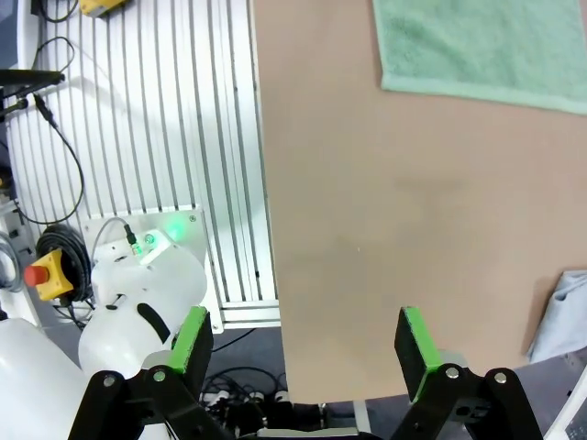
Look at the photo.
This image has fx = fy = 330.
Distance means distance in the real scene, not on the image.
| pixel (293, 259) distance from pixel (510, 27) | 41.4 cm. |
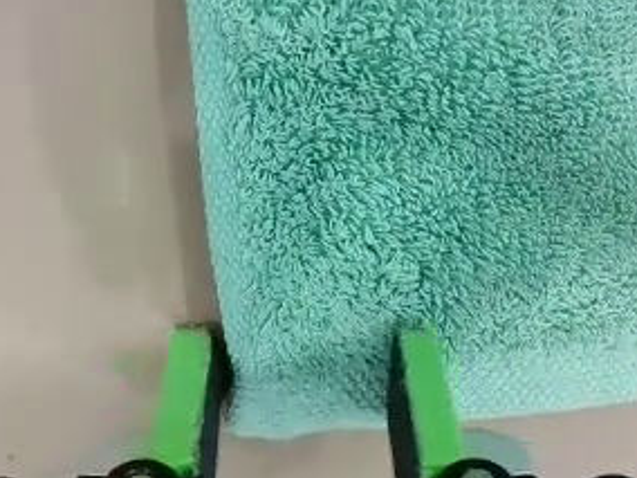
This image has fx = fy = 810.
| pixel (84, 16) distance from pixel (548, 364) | 11.5 cm. |
